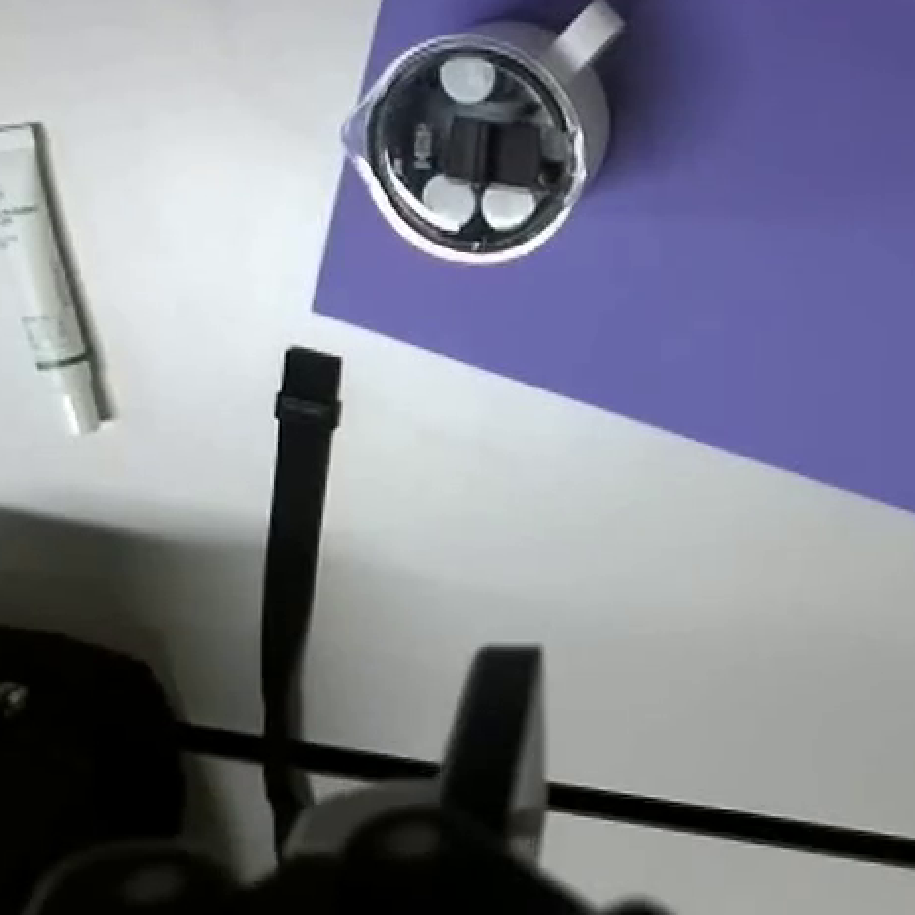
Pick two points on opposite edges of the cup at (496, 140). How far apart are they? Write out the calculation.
Physical size ~ 8.5 cm
Opposite edges: (472, 30), (523, 255)
Size in the image = sqrt((523 - 472)**2 + (255 - 30)**2) = 231 px
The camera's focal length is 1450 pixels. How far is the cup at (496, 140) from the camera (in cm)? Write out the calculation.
Depth = focal length * physical size / size in the image = 1450 * 8.5 / 231 = 53.4 cm
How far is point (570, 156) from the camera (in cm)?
54.8
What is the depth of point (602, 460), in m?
0.70
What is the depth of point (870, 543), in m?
0.71
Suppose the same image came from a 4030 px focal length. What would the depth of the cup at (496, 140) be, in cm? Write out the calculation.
Depth = focal length * physical size / size in the image = 4030 * 8.5 / 231 = 148.3 cm
